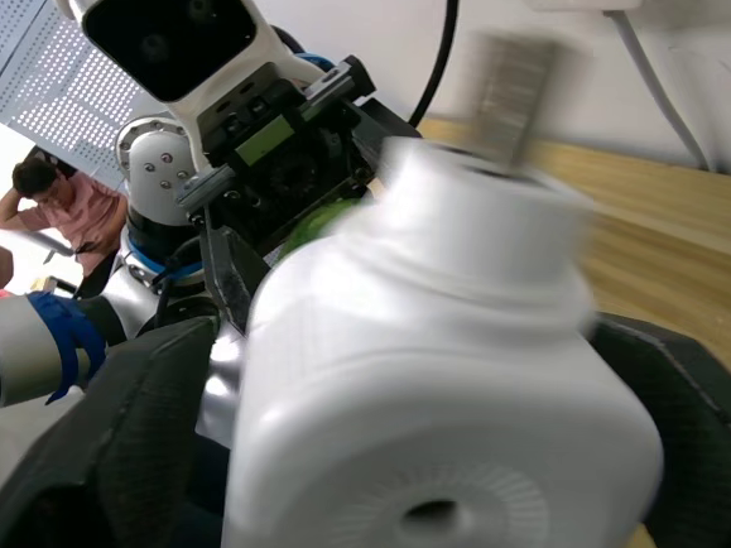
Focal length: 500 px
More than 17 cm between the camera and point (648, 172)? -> yes
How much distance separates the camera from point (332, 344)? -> about 6.1 cm
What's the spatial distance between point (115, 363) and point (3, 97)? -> about 116.9 cm
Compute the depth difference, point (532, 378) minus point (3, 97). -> about -89.0 cm
